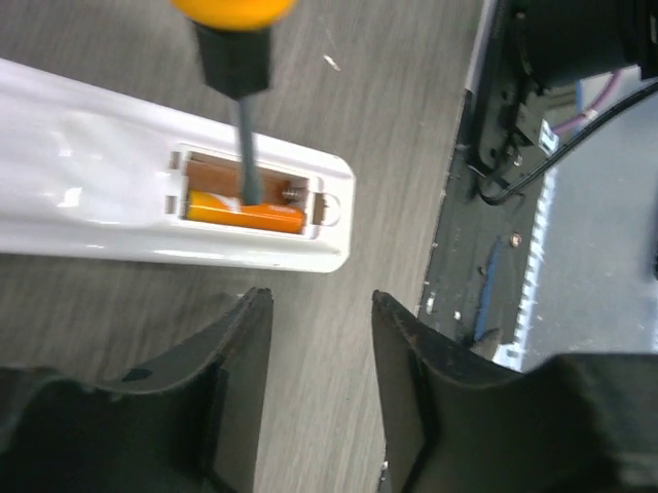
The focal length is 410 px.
Work out how far point [295, 68] is from the camera's viewpoint. In centimeters, please. Answer: 16.9 centimeters
Could you check if point [194, 174] is closer to the camera than 8 centimeters? (yes/no) Answer: no
Which is farther out, point [165, 214] or point [422, 414]? Answer: point [165, 214]
I want to know how far point [160, 372] is from the camera. In centimeters, please. Answer: 7.2 centimeters
how far between point [594, 172] and point [10, 359]
In centimeters, please. Answer: 44.3 centimeters
Estimate the real-world distance between point [295, 68] and point [194, 174]. In centimeters, please. Answer: 7.4 centimeters
If I drew a straight line from point [422, 414] to point [165, 214], how long would it be (centimeters)? Answer: 9.2 centimeters
